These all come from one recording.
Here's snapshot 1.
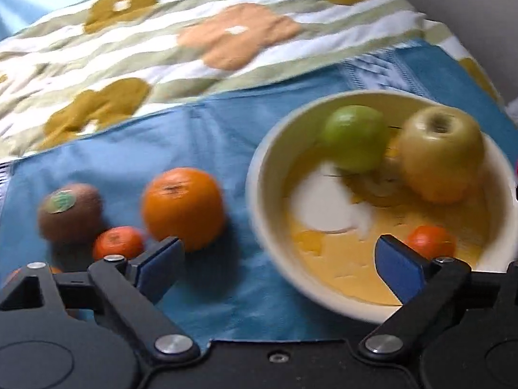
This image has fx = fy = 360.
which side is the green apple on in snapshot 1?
right
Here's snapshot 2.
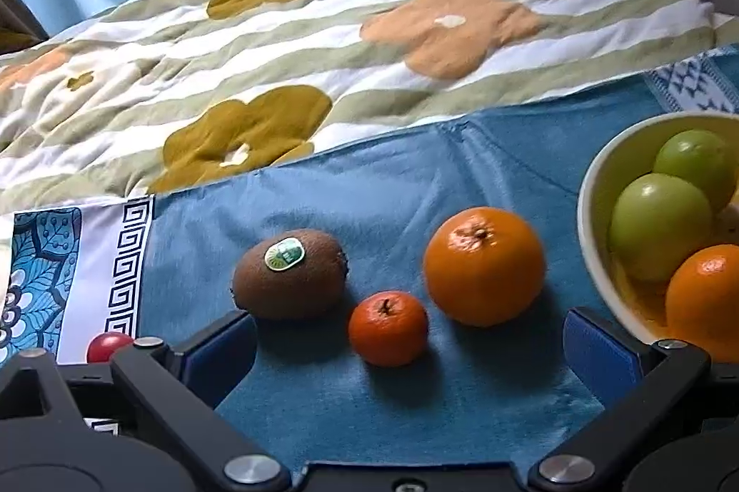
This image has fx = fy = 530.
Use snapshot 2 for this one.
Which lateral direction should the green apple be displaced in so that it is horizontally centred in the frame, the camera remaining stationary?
left
